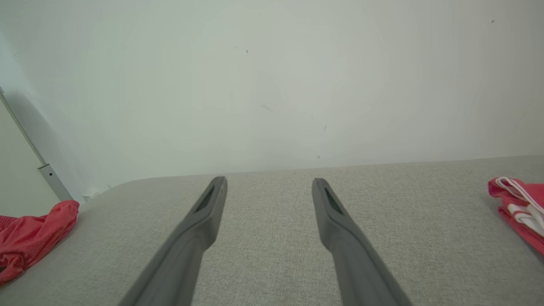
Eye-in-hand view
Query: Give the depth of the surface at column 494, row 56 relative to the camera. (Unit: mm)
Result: Looks like 453 mm.
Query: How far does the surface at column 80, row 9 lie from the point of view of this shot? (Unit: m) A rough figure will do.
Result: That's 0.64 m.
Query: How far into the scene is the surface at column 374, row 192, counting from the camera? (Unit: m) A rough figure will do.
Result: 0.30 m.
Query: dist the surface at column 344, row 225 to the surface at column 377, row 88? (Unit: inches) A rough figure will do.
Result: My estimate is 22 in.
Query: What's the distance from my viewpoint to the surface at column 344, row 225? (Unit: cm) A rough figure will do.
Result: About 8 cm.
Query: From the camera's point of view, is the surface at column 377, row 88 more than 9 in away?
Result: Yes.
